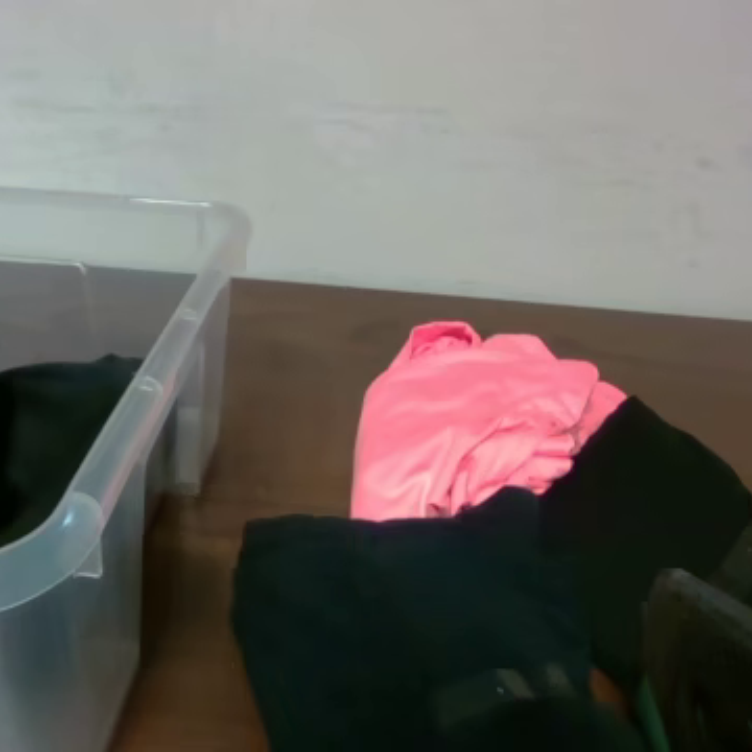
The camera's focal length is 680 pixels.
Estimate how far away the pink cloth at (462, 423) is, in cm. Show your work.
Actual size ~ 12.1 cm
Opposite edges: (362, 416), (589, 434)
Size in pixels = sqrt((589 - 362)**2 + (434 - 416)**2) = 228 px
Depth = focal length * actual size / size in pixels = 680 * 12.1 / 228 = 36.1 cm
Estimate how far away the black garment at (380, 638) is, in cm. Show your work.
Actual size ~ 12.7 cm
Opposite edges: (245, 656), (579, 614)
Size in pixels = sqrt((579 - 245)**2 + (656 - 614)**2) = 337 px
Depth = focal length * actual size / size in pixels = 680 * 12.7 / 337 = 25.6 cm
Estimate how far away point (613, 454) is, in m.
0.32
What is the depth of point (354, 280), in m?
0.63
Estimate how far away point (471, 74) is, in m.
0.54
